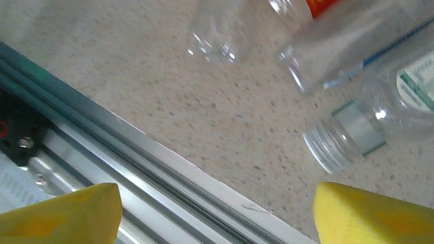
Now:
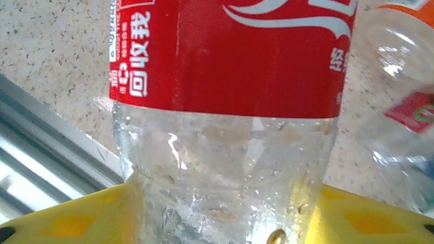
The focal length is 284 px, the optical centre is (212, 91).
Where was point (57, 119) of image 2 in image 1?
[96, 106]
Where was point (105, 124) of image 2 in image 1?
[123, 103]
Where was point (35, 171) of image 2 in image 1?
[83, 144]
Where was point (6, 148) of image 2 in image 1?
[66, 131]
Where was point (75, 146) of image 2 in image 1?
[106, 123]
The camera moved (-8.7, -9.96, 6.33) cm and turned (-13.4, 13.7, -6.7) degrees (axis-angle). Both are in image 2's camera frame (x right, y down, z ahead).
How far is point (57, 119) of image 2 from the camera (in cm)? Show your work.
Same point in image 1: (96, 106)
Lens distortion: small
Corrected for the turn = (96, 106) rotated by (13.4, -13.7, 6.7) degrees = (5, 15)
Shift in y = 15 - 119 = -104 px
Pixels from centre = 15 - 91 = -76 px
Depth = (focal length · move down - pixels from centre · move ahead) / shift = (284 · (-9.96) - (-76) · 6.33) / (-104) = (-2828.64 - (-481.08)) / (-104) = -2347.56 / (-104) = 22.6 cm
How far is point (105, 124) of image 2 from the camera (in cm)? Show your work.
Same point in image 1: (123, 103)
Lens distortion: small
Corrected for the turn = (123, 103) rotated by (13.4, -13.7, 6.7) degrees = (41, 17)
Shift in y = 17 - 124 = -107 px
Pixels from centre = 17 - 91 = -74 px
Depth = (focal length · move down - pixels from centre · move ahead) / shift = (284 · (-9.96) - (-74) · 6.33) / (-107) = (-2828.64 - (-468.42)) / (-107) = -2360.22 / (-107) = 22.1 cm
